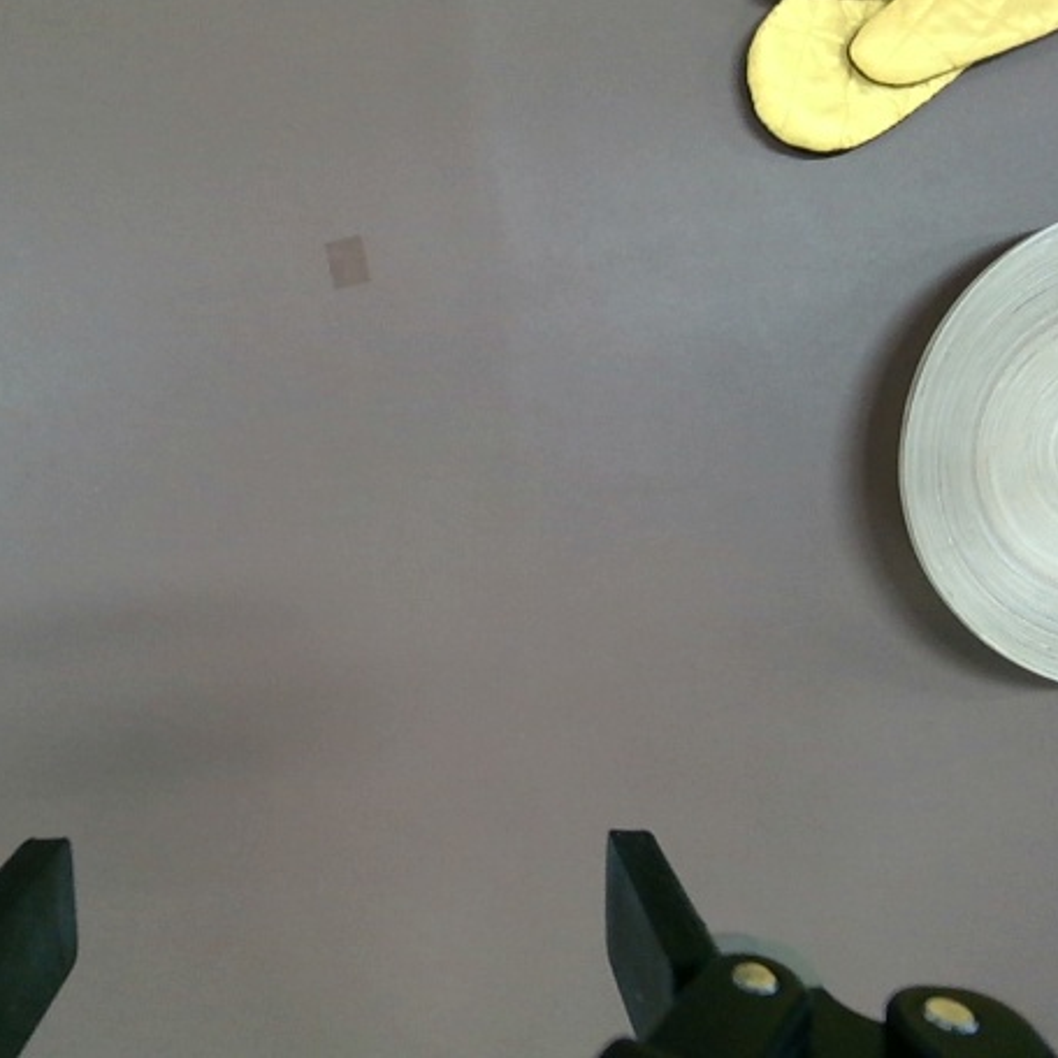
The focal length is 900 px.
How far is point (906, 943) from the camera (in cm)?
61.1
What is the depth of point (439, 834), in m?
0.609
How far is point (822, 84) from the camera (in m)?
0.541
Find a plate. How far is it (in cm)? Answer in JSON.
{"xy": [1022, 414], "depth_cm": 55.7}
